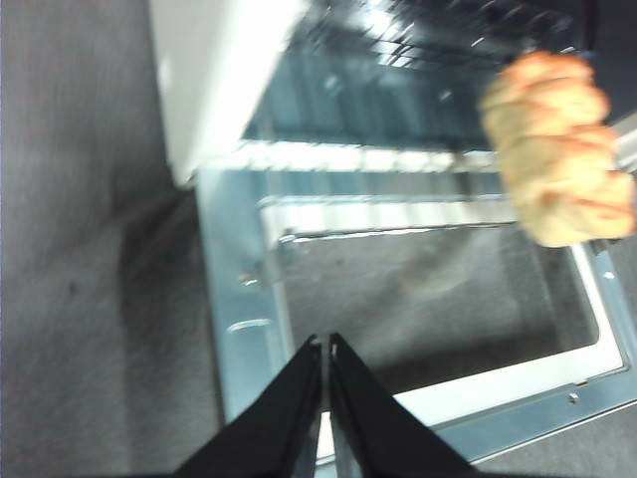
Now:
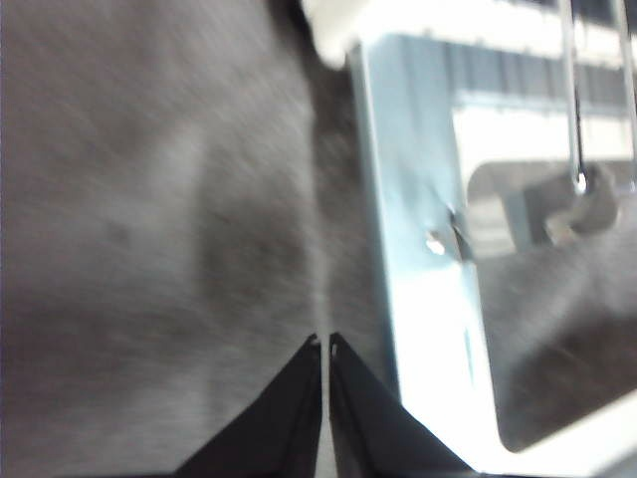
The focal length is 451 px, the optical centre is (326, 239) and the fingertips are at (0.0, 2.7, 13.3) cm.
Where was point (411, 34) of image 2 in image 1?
[234, 168]
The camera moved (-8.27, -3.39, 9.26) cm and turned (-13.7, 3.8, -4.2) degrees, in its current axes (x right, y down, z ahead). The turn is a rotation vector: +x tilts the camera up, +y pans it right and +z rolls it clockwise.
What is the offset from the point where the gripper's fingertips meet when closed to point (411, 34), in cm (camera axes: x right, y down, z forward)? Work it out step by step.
Same point in image 1: (234, 168)
Lens distortion: small
With the camera's turn undone = (234, 168) rotated by (13.7, -3.8, 4.2) degrees = (204, 40)
Parallax in x = 204 - 411 = -207 px
Pixels from centre = 204 - 326 = -122 px
Depth = (focal length * move right - pixels from centre * move ahead) / parallax = (451 * (-8.27) - (-122) * 9.26) / (-207) = (-3729.77 - (-1129.72)) / (-207) = -2600.05 / (-207) = 12.6 cm
Right of the camera = (x - centre x) * depth / focal length = (411 - 326) * 12.6 / 451 = 2.4 cm
Down from the camera = (y - centre y) * depth / focal length = (34 - 239) * 12.6 / 451 = -5.7 cm
Offset = (right, down, depth) - fingertips = (2.4, -5.7, 12.6) - (0.0, 2.7, 13.3) = (2.4, -8.4, -0.7) cm
Between the fingers? no
